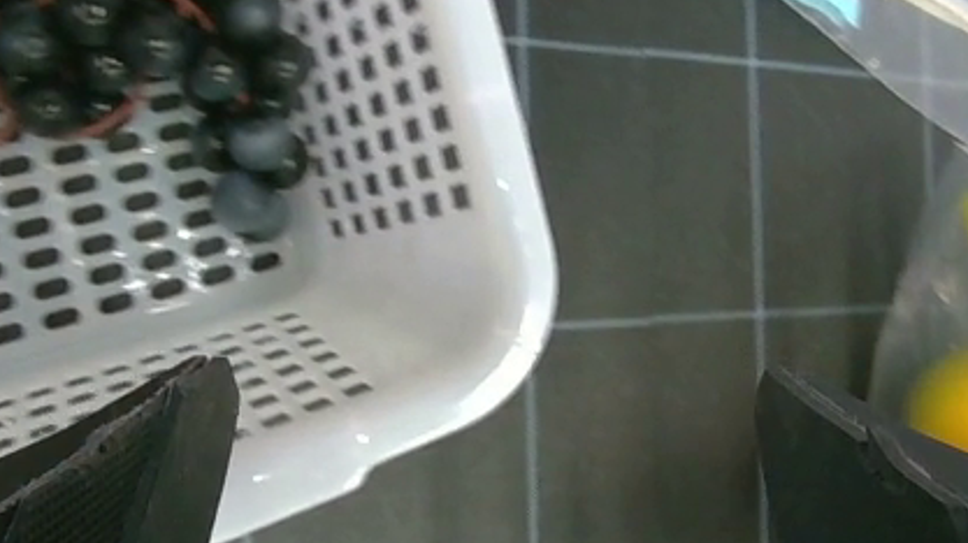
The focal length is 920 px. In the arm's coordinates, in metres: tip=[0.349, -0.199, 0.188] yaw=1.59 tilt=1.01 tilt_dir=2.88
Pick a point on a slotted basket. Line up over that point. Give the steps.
Slotted basket: at (381, 326)
Spot straight below the gripper: (356, 368)
Error right in the image ≈ 0.014 m
Error up in the image ≈ 0.012 m
Image right, in the arm's axes = (cos(yaw), sin(yaw)) = (cos(1.59), sin(1.59)) = (-0.019, 1.000)
Image up, in the arm's axes = (-sin(yaw), cos(yaw)) = (-1.000, -0.019)
Move = error right · image right + error up · image up = 0.014 · (-0.019, 1.000) + 0.012 · (-1.000, -0.019) = (-0.012, 0.014) m
Target = tip + move = (0.349, -0.199) + (-0.012, 0.014) = (0.337, -0.185) m
Length of the move = √((-0.012)² + 0.014²) = 0.018 m
Lined up before the move (within 0.02 m)? 0.018 < 0.02, so yes
